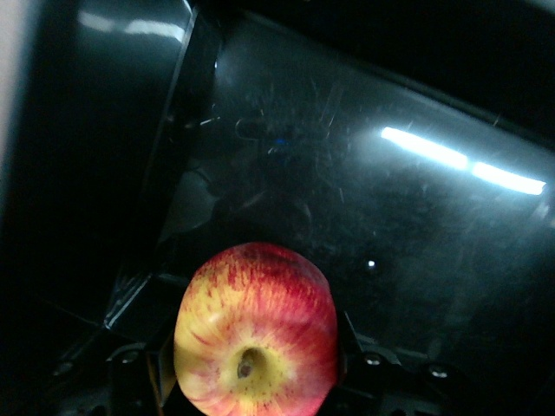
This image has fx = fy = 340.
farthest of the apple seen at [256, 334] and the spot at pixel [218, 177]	the spot at pixel [218, 177]
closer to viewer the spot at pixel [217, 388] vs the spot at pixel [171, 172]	the spot at pixel [217, 388]
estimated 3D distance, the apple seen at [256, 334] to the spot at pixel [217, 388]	2.6 cm
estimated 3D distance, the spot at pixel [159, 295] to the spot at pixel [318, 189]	12.4 cm
